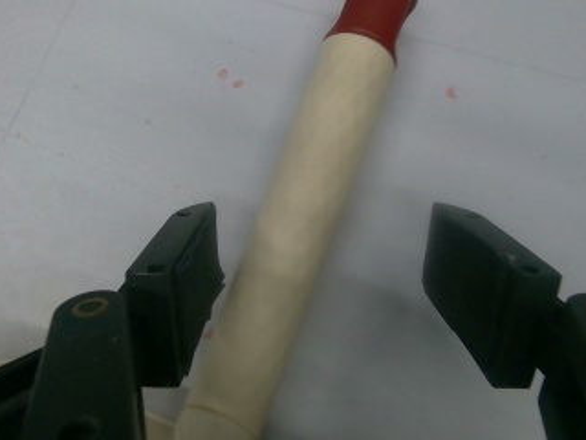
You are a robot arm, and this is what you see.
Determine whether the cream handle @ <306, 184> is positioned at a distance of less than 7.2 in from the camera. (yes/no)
Yes.

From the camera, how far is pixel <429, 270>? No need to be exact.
Pixel <429, 270> appears at a camera distance of 4 in.

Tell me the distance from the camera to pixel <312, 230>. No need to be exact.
From the look of it, pixel <312, 230> is 4 in from the camera.

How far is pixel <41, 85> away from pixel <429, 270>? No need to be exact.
The direct distance between pixel <41, 85> and pixel <429, 270> works out to 5 in.

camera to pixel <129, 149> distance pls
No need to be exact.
Pixel <129, 149> sits 5 in from the camera.

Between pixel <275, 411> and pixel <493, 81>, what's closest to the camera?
Looking at pixel <275, 411> and pixel <493, 81>, what sits nearer the lens is pixel <275, 411>.

